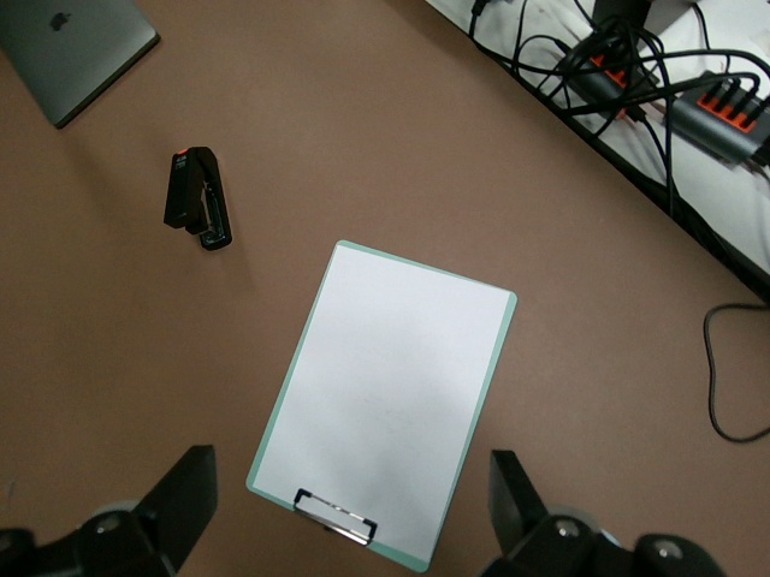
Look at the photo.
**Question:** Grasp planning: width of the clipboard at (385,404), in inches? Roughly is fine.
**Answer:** 9 inches

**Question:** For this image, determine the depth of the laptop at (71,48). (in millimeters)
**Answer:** 716 millimeters

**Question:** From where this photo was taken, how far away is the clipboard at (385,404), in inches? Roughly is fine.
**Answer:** 20 inches

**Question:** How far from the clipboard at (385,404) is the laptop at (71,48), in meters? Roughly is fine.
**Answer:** 0.73 meters

